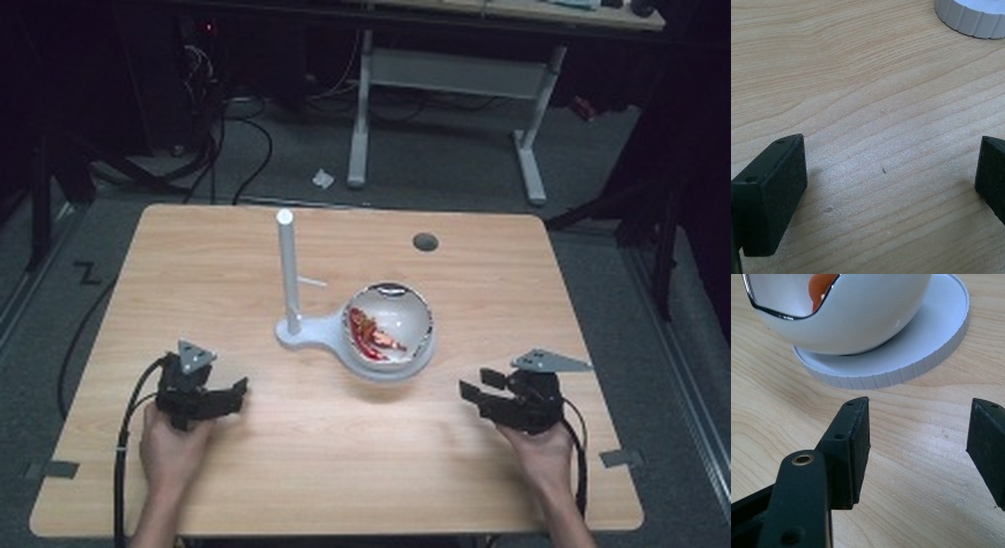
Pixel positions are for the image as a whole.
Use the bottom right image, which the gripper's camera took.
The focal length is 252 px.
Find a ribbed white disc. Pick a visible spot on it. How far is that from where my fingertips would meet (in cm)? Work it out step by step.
Where the fingertips would meet: pixel (919, 428), depth: about 11.2 cm
Ribbed white disc: pixel (909, 346), depth: about 19.7 cm
Ahead = object depth - fingertip depth = 19.7 - 11.2 = 8.5 cm
Right of the fingertips: about 0.0 cm
Down from the fingertips: about -5.8 cm
Total distance = sqrt(ahead^2 + right^2 + down^2) = sqrt(8.5^2 + 0.0^2 + (-5.8)^2) = 10.3 cm
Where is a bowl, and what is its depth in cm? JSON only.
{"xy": [846, 301], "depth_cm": 13.7}
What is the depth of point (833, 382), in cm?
20.2
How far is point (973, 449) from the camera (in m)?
0.106
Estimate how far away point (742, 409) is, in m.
0.213
